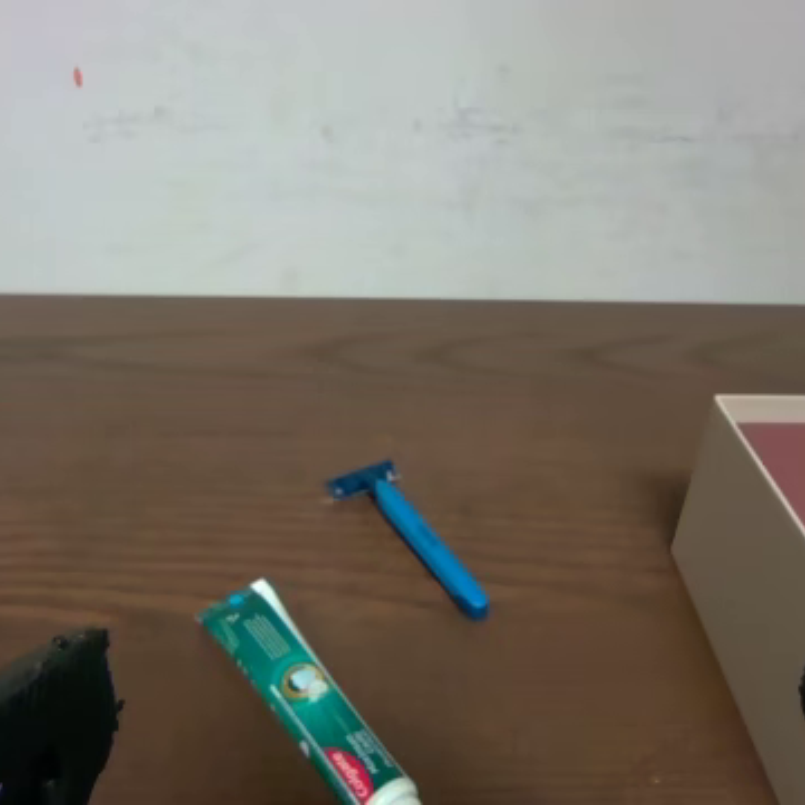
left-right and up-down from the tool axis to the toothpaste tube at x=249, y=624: Left by 80 millimeters and down by 141 millimeters.
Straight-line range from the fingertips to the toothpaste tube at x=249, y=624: 225 millimeters.
